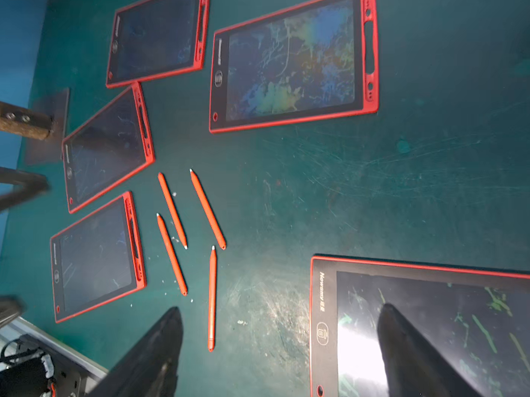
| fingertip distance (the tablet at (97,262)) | 45.0 cm |
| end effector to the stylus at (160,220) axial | 24.9 cm |
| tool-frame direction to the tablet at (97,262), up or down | Down |
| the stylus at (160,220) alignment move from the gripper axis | Left: 17.4 cm, down: 13.0 cm |
